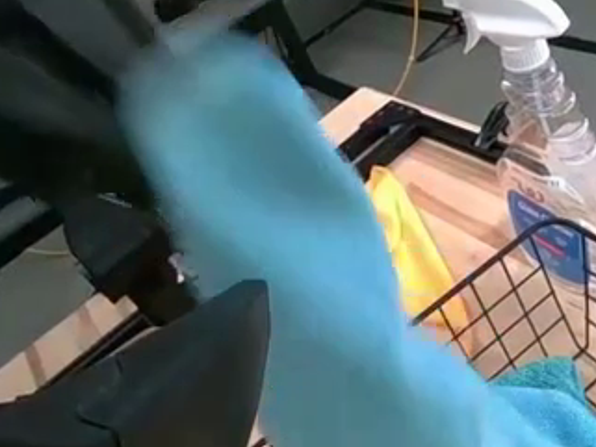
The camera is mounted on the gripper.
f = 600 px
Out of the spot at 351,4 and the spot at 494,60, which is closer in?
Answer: spot at 494,60
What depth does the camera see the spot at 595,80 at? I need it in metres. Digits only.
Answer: 2.08
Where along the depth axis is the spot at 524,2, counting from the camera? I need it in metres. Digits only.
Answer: 0.36
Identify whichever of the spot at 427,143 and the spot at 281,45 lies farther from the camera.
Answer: spot at 281,45
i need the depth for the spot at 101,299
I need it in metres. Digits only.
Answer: 0.83
